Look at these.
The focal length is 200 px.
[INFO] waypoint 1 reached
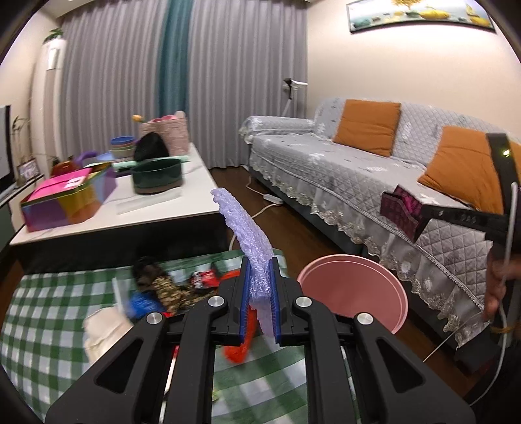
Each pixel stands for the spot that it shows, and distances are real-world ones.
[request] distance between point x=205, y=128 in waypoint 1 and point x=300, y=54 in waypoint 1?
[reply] Estimated: 1.54 m.
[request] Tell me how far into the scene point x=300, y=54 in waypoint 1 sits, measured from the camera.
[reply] It's roughly 1.91 m from the lens.
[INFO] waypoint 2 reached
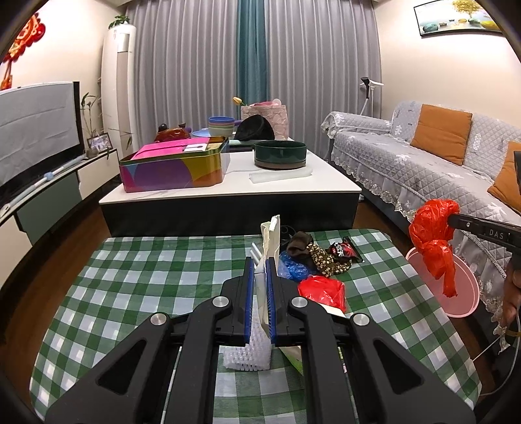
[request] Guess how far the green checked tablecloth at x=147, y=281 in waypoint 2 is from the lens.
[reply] Looks like 0.30 m.
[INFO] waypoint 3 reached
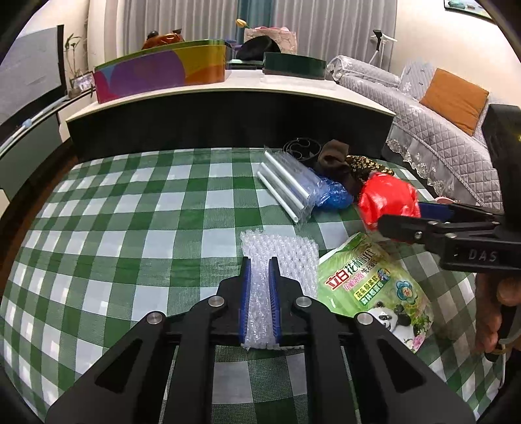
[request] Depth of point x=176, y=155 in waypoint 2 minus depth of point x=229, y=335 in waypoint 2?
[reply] Close to 0.31 m.
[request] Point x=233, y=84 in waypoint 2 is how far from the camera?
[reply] Approximately 1.80 m.
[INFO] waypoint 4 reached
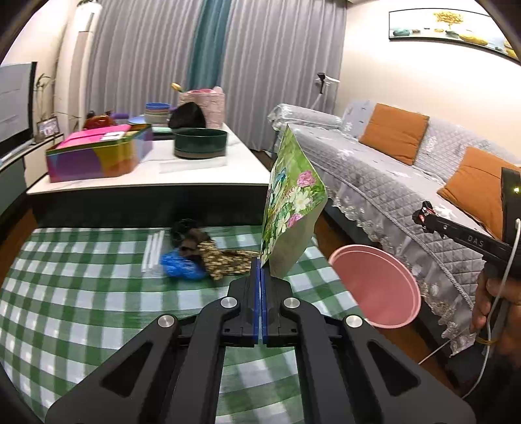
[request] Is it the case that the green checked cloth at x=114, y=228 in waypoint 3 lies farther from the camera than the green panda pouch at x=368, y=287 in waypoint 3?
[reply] Yes
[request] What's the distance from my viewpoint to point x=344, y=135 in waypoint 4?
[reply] Its depth is about 1.67 m.
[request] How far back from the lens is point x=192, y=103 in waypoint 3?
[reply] I'd say 0.24 m.
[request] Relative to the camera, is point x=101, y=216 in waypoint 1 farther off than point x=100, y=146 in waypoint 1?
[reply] No
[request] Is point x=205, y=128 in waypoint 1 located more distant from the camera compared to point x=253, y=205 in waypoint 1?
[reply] Yes
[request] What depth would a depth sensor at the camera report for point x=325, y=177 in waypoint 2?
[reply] Looks like 0.45 m.
